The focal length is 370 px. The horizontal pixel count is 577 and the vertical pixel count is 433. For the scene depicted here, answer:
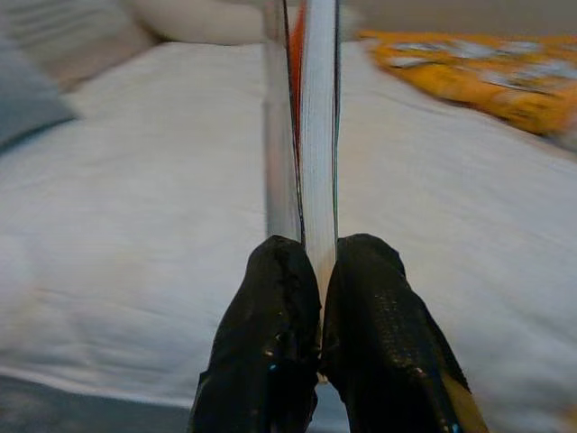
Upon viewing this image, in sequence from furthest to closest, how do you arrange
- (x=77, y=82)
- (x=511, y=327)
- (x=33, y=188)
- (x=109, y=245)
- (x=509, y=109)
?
(x=77, y=82), (x=509, y=109), (x=33, y=188), (x=109, y=245), (x=511, y=327)

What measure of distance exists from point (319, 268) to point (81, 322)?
1.204 ft

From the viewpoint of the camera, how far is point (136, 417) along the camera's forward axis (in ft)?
1.206

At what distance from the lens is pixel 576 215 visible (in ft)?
1.446

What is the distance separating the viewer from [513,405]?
329 millimetres

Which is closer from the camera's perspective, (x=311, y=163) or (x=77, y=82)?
(x=311, y=163)

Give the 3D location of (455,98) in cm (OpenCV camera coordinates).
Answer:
(34.0, -23.1, 74.1)

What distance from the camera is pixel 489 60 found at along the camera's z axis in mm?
972

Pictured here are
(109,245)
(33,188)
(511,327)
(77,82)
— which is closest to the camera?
(511,327)

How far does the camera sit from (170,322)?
1.171 ft

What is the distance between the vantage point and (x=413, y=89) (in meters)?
0.824

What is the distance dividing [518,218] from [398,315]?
458 mm

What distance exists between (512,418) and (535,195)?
0.282 meters

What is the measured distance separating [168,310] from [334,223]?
32.2cm

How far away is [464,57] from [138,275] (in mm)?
1022

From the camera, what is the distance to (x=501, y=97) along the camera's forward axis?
655 mm

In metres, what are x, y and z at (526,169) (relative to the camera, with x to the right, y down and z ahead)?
(0.348, -0.063, 0.531)

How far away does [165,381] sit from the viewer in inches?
13.76

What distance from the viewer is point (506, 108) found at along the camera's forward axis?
25.41 inches

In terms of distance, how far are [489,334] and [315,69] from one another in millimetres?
342

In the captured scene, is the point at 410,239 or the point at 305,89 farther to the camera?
the point at 410,239

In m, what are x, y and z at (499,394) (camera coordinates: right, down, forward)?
(0.190, 0.165, 0.329)
